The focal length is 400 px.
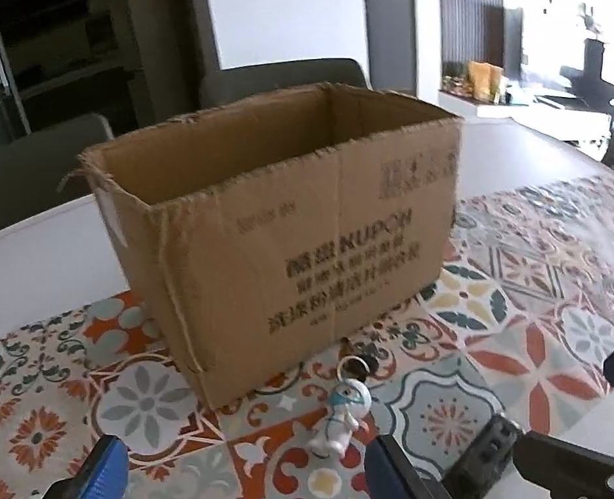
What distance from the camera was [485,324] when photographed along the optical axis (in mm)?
311

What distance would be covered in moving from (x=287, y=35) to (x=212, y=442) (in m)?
1.477

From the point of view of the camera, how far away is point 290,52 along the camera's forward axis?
141.3cm

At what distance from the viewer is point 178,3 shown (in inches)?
50.20

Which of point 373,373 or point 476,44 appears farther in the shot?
point 476,44

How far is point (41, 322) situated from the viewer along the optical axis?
1.083ft

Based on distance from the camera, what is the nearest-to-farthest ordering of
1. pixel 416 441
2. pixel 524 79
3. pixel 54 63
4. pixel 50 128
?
pixel 416 441 → pixel 50 128 → pixel 54 63 → pixel 524 79

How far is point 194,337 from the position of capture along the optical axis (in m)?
0.205

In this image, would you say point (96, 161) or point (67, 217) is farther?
point (67, 217)

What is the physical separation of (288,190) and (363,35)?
5.160 feet

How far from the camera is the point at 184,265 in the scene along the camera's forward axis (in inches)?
7.14

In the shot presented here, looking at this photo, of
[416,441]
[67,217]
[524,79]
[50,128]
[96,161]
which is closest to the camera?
[416,441]

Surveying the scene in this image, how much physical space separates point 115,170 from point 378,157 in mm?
187

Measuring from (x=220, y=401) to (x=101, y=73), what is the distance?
325.4cm

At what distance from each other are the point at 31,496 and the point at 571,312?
1.548 feet

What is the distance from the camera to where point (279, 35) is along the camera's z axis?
1.360 m

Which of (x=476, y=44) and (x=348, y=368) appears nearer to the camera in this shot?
(x=348, y=368)

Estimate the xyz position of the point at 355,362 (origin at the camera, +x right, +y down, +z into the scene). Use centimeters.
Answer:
(3.5, 7.7, 27.2)

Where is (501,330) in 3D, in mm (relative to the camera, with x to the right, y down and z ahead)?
(164, 58, 305)

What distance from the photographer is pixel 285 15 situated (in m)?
1.327

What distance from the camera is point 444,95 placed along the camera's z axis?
8.505ft

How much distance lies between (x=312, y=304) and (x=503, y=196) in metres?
0.388

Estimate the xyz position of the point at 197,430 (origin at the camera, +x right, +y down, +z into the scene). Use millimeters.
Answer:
(-71, 117, 236)
